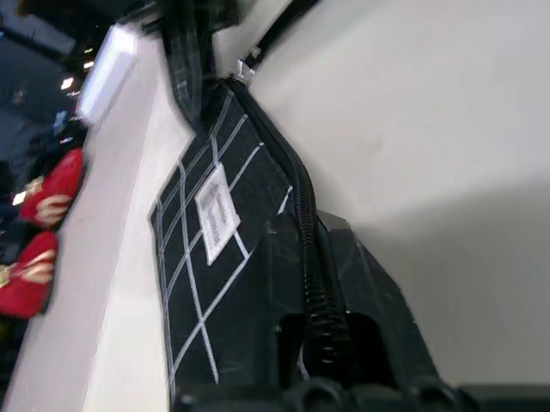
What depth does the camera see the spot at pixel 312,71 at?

17.8 cm

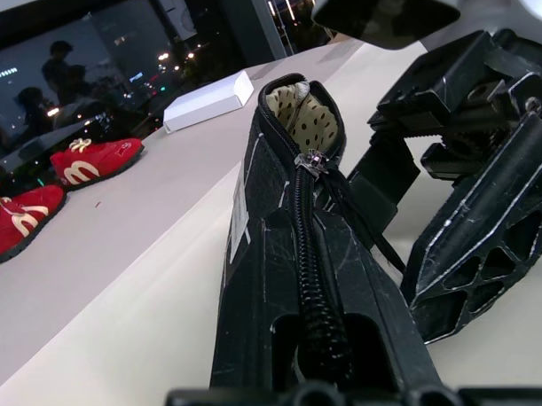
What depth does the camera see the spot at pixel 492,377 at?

13.0 cm

